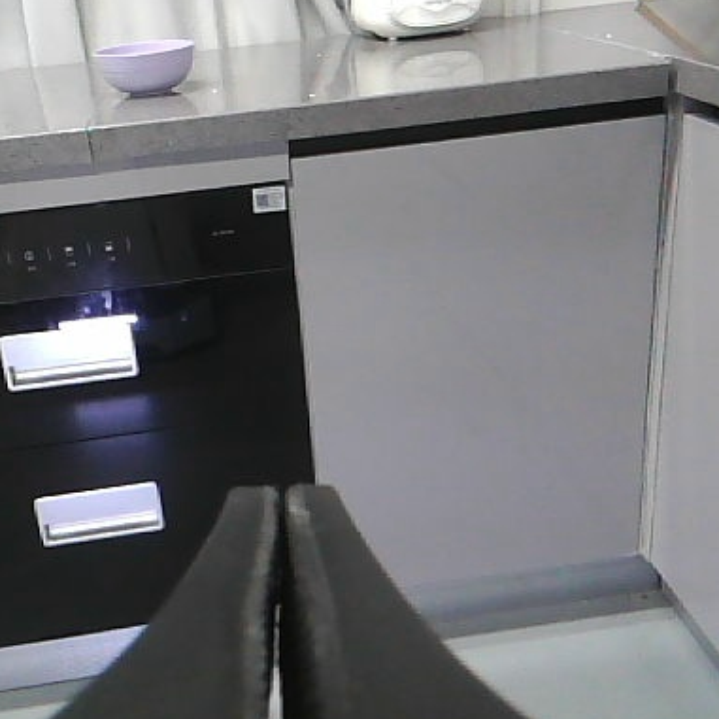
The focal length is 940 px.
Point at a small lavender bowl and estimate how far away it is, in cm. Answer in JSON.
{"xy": [144, 68], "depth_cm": 118.4}
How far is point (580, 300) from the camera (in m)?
1.221
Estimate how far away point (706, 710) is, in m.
1.251
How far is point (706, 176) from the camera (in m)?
1.081
